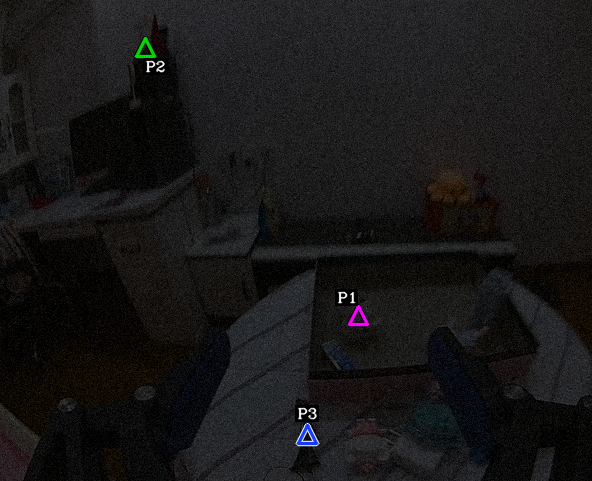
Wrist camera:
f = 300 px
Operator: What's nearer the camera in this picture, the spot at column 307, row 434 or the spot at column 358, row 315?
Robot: The spot at column 307, row 434
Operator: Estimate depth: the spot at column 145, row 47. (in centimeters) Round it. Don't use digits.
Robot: Ninety-seven centimetres
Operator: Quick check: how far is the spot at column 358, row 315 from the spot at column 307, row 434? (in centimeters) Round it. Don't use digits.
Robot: Sixteen centimetres
